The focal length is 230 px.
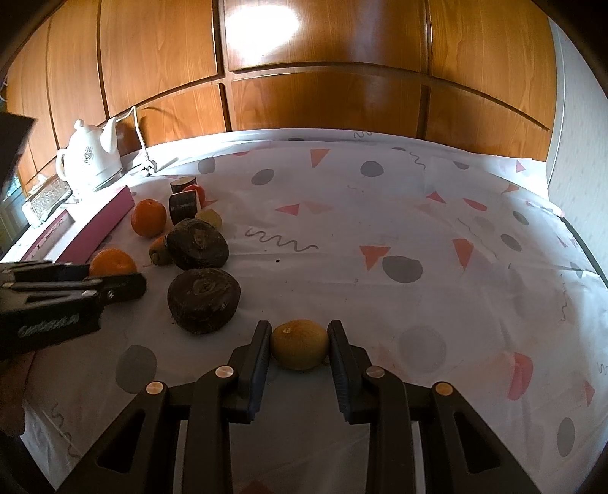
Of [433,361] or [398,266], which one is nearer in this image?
[433,361]

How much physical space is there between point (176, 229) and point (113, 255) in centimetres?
5.5

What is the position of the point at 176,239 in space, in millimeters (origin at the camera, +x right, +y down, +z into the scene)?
(-87, -18, 150)

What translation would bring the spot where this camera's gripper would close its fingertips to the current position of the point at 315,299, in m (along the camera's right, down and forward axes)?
(0.009, -0.015, 0.014)

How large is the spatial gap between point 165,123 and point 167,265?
456 mm

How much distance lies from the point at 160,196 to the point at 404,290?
30.5 cm

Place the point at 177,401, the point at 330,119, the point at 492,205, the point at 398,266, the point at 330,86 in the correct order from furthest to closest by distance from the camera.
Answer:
the point at 330,119
the point at 330,86
the point at 492,205
the point at 398,266
the point at 177,401

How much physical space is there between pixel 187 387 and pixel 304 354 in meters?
0.054

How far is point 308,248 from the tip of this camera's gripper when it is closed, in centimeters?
7.1

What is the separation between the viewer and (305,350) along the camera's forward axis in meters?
0.101

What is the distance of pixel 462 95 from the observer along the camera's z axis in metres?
0.278

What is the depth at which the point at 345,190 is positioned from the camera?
0.248 m

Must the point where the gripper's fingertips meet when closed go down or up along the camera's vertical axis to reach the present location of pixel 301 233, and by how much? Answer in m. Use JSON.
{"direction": "up", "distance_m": 0.063}

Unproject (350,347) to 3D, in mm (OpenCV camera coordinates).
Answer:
(22, 36, 95)

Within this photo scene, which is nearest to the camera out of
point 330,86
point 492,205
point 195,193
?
point 195,193

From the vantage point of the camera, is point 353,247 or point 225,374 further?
point 353,247

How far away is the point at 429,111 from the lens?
1.063 ft

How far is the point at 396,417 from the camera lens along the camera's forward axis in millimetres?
54

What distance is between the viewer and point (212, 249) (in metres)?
0.159

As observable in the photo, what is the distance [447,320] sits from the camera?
123 millimetres

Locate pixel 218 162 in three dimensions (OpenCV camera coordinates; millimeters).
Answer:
(-117, -148, 302)

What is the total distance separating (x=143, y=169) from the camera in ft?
1.128

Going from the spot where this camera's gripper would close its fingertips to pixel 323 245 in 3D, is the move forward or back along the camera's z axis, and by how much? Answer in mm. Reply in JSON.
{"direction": "forward", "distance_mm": 52}

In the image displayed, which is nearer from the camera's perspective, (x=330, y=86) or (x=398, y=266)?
(x=398, y=266)

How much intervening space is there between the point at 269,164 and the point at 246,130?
181mm

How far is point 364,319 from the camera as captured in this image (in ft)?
0.426

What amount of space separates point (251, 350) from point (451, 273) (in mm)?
152
